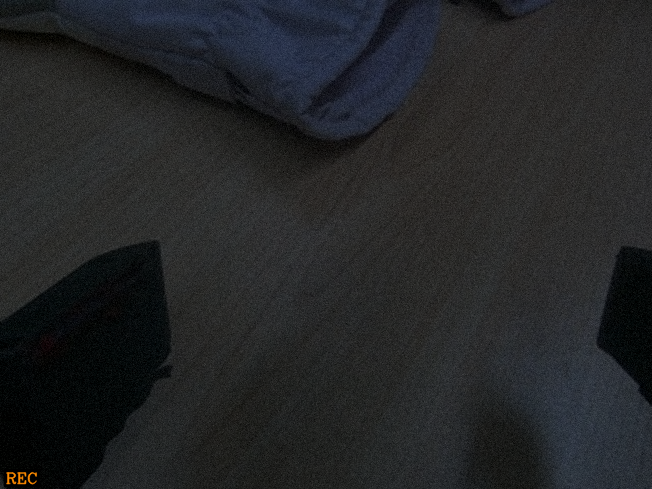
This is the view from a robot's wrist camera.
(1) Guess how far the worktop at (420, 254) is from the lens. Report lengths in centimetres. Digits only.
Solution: 13.8
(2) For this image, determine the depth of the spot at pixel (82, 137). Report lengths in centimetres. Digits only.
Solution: 17.2
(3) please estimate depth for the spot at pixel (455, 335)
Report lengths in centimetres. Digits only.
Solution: 12.1
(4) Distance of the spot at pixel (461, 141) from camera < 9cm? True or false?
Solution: false
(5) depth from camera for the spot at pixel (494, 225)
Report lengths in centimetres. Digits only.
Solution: 14.5
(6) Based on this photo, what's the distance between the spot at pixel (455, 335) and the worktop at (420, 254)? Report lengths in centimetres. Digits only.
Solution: 2.9
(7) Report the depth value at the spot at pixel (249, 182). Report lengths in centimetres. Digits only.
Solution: 15.7
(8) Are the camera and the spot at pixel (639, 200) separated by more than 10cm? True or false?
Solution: true
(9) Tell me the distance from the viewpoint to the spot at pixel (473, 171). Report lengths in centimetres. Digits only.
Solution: 16.0
